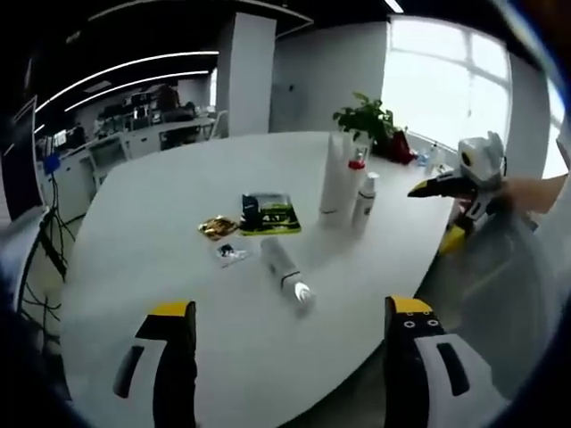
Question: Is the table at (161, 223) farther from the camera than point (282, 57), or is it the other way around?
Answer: point (282, 57)

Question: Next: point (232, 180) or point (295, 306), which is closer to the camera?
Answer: point (295, 306)

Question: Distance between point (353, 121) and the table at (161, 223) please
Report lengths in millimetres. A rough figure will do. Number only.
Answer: 1028

